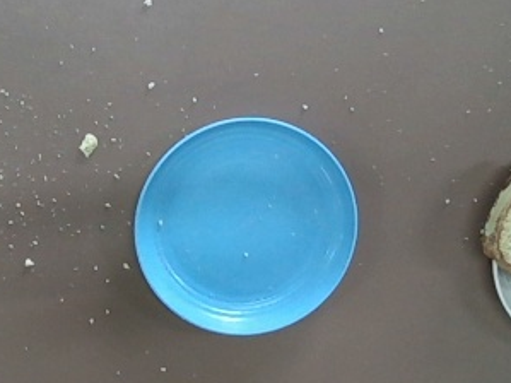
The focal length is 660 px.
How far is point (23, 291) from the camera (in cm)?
61.2
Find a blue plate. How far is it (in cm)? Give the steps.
Position in the image: (245, 229)
Edges: (135, 226), (356, 226)
Size in the image = 356 - 135 = 221 px
Physical size ≈ 19.6 cm
Distance from the camera = focal length * physical size / size in the image = 660 * 19.6 / 221 = 58.5 cm
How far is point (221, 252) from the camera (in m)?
0.605
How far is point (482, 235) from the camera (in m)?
0.619
